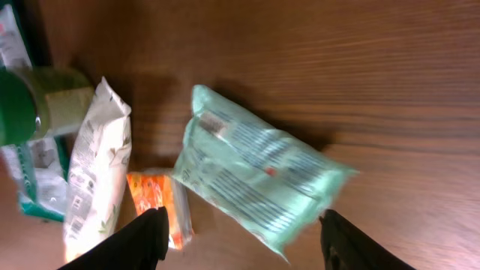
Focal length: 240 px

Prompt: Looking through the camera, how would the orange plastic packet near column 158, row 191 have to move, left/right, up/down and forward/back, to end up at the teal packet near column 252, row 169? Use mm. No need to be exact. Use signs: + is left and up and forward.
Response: (-81, +27, -53)

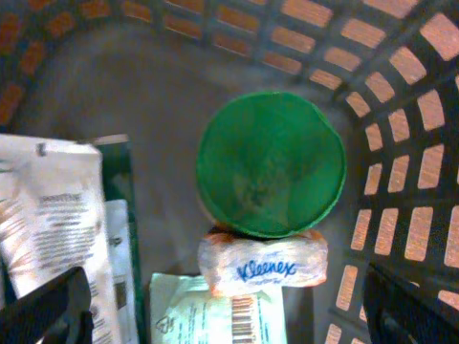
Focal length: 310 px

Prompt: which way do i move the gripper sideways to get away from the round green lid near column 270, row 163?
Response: left

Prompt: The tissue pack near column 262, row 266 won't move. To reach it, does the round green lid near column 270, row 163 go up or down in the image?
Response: down

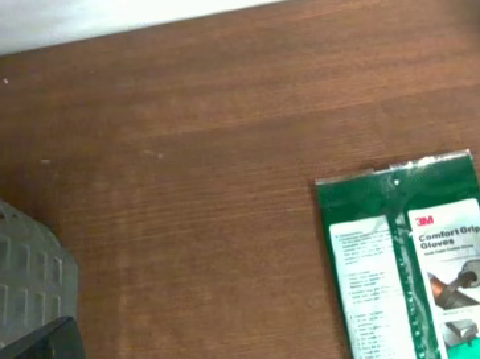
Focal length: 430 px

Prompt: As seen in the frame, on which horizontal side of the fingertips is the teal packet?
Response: right

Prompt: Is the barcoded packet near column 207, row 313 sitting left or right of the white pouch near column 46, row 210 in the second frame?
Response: right

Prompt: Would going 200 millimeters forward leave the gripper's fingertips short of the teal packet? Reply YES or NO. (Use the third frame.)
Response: YES

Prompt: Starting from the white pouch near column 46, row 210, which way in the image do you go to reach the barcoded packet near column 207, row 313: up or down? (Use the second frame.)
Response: down

